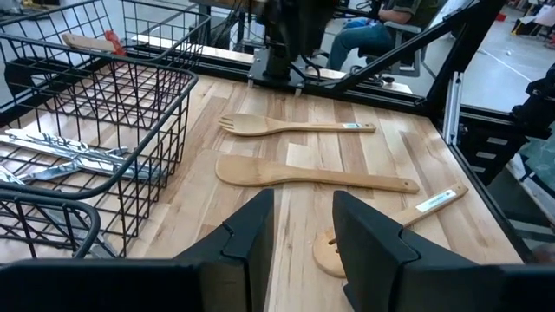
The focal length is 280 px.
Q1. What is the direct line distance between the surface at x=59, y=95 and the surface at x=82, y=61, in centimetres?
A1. Approximately 10.2 cm

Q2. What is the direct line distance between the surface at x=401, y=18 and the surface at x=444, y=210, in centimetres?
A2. Approximately 196.0 cm

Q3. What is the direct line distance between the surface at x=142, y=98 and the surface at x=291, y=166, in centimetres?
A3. Approximately 31.1 cm

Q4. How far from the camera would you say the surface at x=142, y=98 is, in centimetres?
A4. Approximately 51.6 cm

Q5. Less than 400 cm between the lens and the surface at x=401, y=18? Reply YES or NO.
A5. YES

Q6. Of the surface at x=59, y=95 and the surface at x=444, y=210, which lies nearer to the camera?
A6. The surface at x=444, y=210

